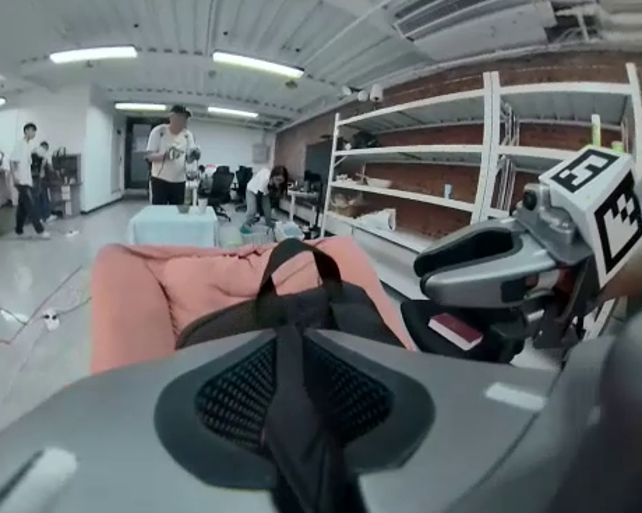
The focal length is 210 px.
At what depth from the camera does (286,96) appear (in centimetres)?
392.3

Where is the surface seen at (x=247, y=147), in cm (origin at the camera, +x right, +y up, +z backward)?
(-207.3, 317.9, -533.3)

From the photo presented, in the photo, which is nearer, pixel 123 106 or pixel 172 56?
pixel 172 56

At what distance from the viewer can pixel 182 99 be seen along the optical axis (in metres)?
3.468

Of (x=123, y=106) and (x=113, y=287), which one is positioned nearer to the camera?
(x=113, y=287)

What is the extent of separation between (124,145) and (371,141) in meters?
6.773

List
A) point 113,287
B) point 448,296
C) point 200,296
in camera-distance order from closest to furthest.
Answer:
point 448,296
point 113,287
point 200,296

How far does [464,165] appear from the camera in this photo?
6.278 ft

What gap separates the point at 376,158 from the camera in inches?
102.47

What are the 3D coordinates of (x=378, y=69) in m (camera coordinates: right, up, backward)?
(1.019, 2.843, -2.516)

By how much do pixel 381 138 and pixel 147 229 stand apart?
3.078 m

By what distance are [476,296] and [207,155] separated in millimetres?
6463

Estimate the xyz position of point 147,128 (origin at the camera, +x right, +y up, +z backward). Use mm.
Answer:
(-5034, 3690, -4195)

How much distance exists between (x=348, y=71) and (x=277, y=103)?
7.934 feet

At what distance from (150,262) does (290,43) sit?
3.333 metres

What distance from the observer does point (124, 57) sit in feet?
5.078

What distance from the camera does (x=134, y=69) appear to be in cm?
195.0

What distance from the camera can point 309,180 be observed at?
4062 millimetres

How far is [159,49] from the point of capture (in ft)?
5.430

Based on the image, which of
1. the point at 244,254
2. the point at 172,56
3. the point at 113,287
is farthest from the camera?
the point at 172,56

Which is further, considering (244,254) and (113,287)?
(244,254)

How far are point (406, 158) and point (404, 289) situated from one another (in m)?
1.519

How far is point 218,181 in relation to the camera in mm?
3912
